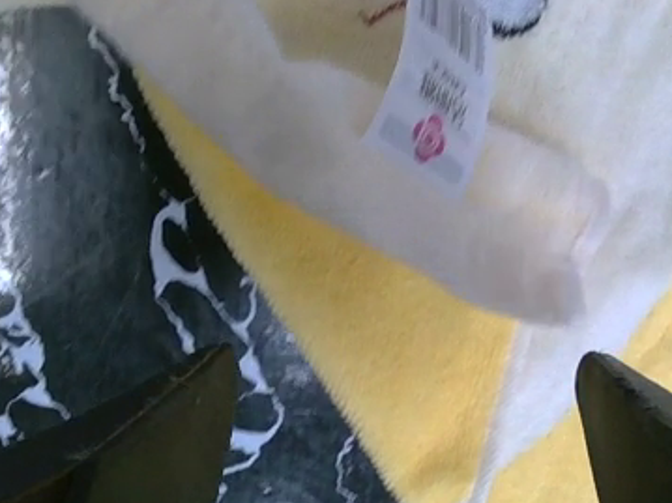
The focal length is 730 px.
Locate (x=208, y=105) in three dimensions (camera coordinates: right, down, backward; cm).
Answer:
(-2.6, -3.0, -15.4)

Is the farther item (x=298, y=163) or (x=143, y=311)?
(x=143, y=311)

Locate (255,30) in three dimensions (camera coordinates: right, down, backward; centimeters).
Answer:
(-1.6, -4.5, -15.2)

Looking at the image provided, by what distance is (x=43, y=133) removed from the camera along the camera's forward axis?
0.534 feet

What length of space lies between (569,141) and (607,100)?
1.4 cm

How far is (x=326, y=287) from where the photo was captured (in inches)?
7.20

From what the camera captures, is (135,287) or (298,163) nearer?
(298,163)

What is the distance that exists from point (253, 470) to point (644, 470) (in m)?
0.122

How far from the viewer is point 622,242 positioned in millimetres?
193

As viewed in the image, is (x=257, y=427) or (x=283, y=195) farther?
(x=257, y=427)

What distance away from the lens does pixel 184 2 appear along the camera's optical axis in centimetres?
14.7

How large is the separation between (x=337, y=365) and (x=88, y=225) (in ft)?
0.226

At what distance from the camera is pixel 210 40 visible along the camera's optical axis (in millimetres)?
149

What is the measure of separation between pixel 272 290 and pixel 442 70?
6.7 centimetres

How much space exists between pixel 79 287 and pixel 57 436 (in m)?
0.081

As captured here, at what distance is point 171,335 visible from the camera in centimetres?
18.4

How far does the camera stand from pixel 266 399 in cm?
19.5

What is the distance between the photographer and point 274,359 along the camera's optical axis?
19.1 centimetres

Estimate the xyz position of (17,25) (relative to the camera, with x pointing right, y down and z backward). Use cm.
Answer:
(-6.3, -4.5, -15.5)

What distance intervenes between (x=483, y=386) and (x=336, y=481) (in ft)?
0.166

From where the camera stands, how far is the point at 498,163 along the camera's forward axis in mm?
175
